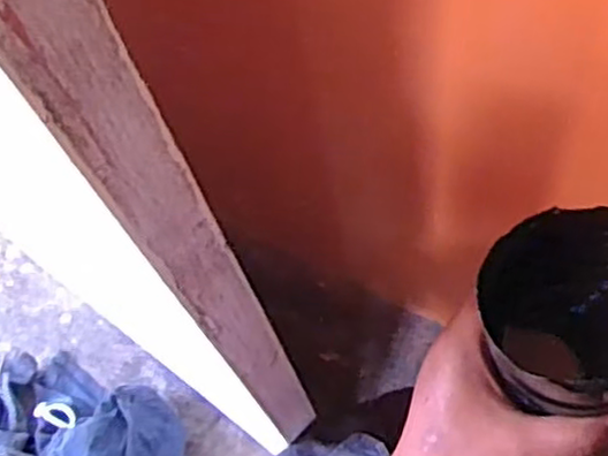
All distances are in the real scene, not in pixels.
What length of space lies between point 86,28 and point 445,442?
25.2 cm

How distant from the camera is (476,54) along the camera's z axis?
54.5cm

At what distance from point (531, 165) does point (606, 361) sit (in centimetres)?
25.5

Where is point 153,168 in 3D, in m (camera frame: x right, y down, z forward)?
(-0.054, -0.021, 0.303)

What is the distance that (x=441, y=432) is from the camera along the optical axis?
15.20 inches

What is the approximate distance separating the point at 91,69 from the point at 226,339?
217 millimetres

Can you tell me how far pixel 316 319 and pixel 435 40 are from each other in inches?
19.20

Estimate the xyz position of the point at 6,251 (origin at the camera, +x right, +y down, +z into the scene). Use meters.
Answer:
(-0.384, 0.032, 1.108)

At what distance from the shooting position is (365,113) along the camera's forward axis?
869 mm

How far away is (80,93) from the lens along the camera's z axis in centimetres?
25.1

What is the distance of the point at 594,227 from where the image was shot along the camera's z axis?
357 mm

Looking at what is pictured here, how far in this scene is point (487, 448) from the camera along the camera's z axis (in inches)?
14.68

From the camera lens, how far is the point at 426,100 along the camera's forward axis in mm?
616

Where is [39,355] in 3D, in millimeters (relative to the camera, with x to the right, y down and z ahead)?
(-328, 162, 1056)

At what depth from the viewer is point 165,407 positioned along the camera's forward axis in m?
0.971

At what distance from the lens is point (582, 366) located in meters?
0.391

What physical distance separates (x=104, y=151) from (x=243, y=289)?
164mm

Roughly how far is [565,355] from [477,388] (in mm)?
50
